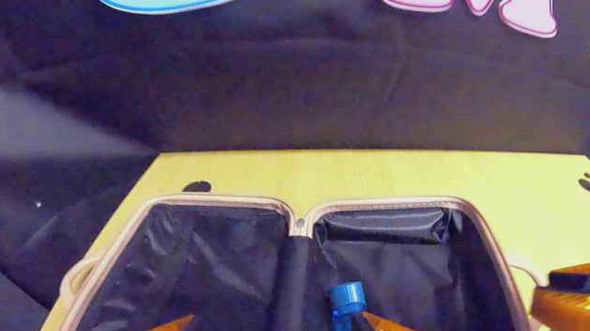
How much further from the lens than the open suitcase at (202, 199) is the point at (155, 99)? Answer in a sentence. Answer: Depth-wise, the point at (155, 99) exceeds the open suitcase at (202, 199) by 2.5 inches.
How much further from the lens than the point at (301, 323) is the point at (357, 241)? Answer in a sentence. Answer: Depth-wise, the point at (357, 241) exceeds the point at (301, 323) by 5.3 inches.
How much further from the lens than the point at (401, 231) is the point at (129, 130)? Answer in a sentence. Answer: Depth-wise, the point at (129, 130) exceeds the point at (401, 231) by 6.1 inches.
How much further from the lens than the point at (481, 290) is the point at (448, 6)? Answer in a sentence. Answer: Depth-wise, the point at (448, 6) exceeds the point at (481, 290) by 2.9 inches.
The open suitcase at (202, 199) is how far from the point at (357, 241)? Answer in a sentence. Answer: The distance separating the point at (357, 241) and the open suitcase at (202, 199) is roughly 8.7 inches.
